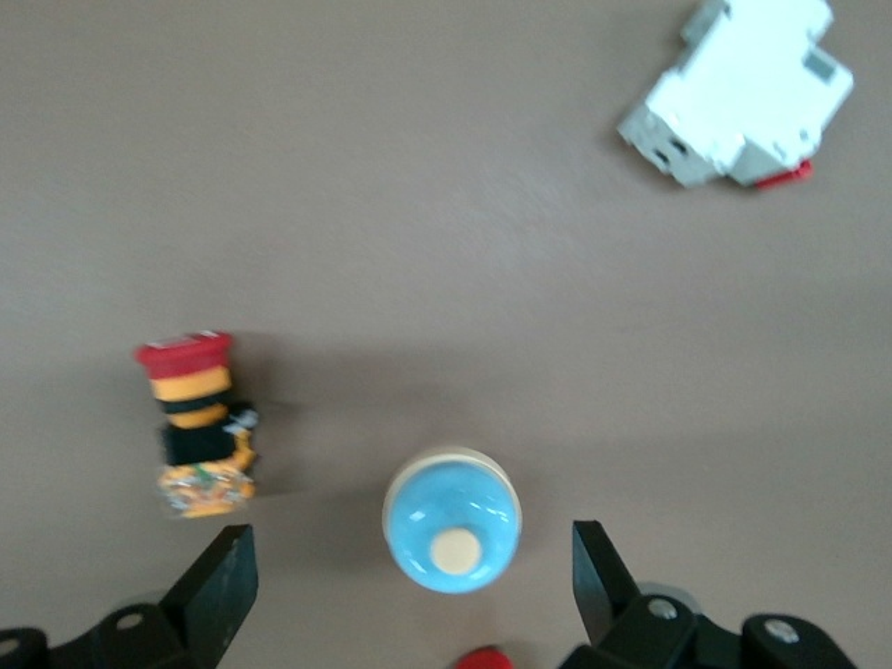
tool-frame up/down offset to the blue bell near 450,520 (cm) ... 2.4 down
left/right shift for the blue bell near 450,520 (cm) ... 1.2 to the right
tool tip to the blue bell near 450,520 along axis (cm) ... 5.9
